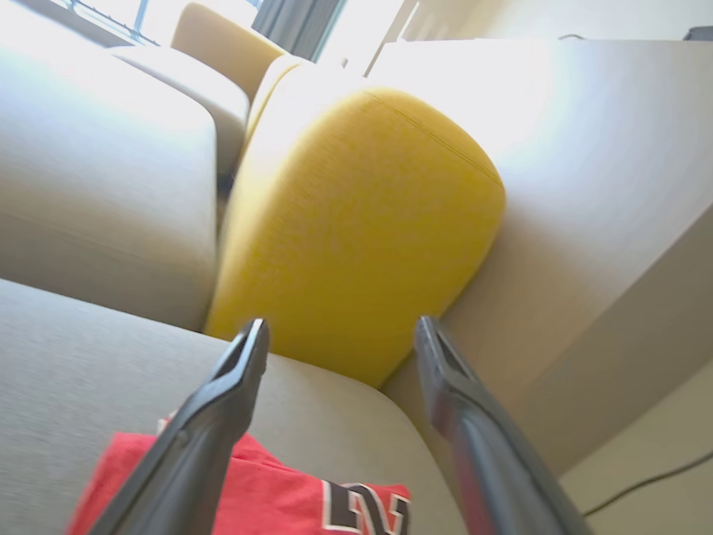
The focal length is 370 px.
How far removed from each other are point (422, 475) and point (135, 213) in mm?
539

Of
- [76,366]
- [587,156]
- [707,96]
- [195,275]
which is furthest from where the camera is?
[195,275]

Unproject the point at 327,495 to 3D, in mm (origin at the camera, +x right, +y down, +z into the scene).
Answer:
(-22, 176, 283)

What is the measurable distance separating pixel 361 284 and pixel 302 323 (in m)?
0.100

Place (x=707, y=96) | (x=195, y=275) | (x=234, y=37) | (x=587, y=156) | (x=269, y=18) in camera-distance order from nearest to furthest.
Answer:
(x=707, y=96)
(x=587, y=156)
(x=195, y=275)
(x=234, y=37)
(x=269, y=18)

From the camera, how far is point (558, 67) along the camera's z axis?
0.553m

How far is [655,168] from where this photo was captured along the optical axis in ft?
1.254

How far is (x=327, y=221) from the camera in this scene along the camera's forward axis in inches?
18.16

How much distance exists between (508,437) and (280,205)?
0.424m

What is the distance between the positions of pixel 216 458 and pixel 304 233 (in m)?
0.406

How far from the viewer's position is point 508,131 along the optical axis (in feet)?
1.930

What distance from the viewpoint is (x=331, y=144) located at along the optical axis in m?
0.446

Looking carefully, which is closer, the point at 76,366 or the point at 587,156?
the point at 76,366

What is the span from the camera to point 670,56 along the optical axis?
409 mm

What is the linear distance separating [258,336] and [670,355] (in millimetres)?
491

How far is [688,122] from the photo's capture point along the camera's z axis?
1.210ft

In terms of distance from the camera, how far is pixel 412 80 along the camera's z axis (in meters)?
1.000

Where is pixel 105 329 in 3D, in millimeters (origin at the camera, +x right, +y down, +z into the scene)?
(-226, 56, 320)

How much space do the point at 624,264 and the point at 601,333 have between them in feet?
0.242

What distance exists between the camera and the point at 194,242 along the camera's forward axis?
1.954 ft

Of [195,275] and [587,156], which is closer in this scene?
[587,156]

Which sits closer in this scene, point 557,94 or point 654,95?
point 654,95

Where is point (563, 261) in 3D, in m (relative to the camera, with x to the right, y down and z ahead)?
(0.235, -0.007, 0.433)
